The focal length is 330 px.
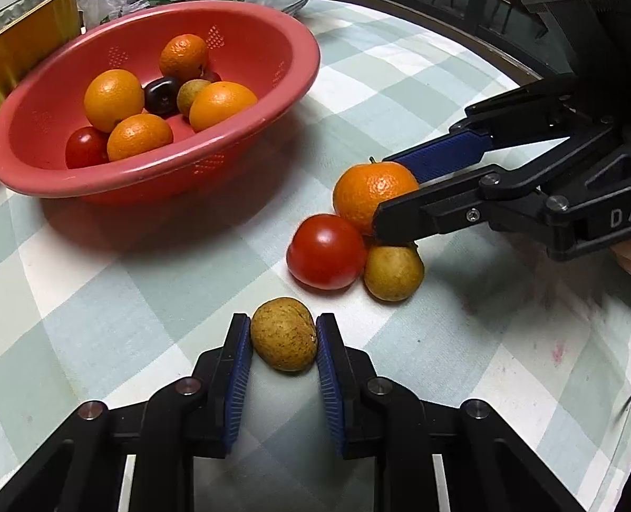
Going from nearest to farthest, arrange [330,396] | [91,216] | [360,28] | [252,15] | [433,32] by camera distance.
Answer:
1. [330,396]
2. [91,216]
3. [252,15]
4. [360,28]
5. [433,32]

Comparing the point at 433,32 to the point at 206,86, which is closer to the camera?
the point at 206,86

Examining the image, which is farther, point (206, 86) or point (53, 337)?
point (206, 86)

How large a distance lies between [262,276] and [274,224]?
29mm

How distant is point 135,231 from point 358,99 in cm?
17.6

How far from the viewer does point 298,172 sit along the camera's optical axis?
17.4cm

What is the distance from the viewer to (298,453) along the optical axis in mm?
108

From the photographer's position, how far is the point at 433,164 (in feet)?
0.50

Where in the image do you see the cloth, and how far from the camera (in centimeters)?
(187, 273), 13.9 centimeters

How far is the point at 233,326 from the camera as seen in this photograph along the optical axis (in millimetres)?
111

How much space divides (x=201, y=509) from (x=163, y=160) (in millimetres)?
131

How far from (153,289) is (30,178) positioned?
0.243ft

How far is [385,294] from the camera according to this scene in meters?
0.13

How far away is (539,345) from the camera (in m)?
0.14

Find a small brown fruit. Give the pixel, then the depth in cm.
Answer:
[283,335], 10.6 cm

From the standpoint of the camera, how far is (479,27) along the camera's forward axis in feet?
4.79

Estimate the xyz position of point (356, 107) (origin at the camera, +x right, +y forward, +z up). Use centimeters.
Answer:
(3.0, 21.1, 10.4)

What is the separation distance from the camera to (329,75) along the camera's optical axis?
0.23 metres

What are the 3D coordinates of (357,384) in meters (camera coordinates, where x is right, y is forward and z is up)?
(0.012, 0.083, -0.035)
